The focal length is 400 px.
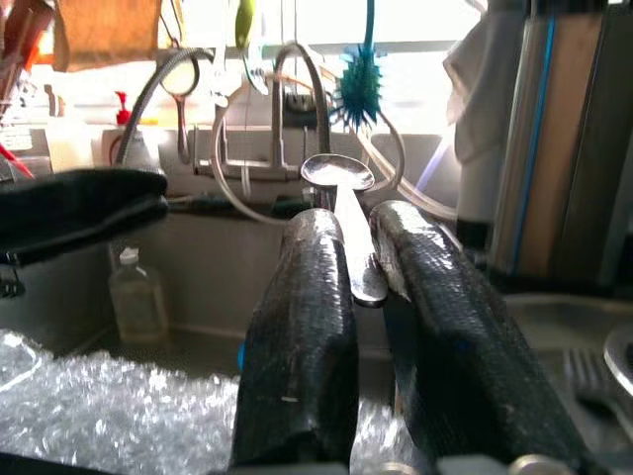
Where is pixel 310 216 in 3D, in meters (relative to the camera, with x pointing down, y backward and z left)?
(-0.003, -0.081, 0.001)

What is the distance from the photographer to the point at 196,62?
2.122 ft

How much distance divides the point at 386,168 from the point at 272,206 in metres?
0.179

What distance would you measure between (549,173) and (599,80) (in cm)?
7.7

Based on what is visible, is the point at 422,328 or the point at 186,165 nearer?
the point at 422,328

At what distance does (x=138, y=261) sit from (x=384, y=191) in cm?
47.6

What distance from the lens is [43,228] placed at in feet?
0.534

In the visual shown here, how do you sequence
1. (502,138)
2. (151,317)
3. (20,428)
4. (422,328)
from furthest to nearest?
(151,317) → (502,138) → (20,428) → (422,328)

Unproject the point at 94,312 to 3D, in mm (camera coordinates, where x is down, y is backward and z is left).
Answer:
(139, -660, 382)

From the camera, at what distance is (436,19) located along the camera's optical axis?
540mm

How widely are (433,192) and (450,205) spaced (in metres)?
0.031

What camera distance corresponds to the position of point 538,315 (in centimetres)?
26.0

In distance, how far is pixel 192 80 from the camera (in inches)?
26.04

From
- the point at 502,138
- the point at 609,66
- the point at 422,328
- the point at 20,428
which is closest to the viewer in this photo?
the point at 422,328

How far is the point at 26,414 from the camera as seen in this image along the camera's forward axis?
0.180 m

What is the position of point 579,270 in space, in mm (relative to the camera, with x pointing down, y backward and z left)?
(34, -330, -226)

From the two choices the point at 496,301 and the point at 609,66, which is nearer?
the point at 496,301

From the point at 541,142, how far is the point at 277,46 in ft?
1.273

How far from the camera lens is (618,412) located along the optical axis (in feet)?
0.605

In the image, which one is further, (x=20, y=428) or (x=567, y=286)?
(x=567, y=286)

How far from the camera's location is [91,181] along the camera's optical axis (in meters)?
0.169

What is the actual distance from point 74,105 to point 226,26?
345 mm

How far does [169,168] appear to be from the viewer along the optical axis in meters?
0.701
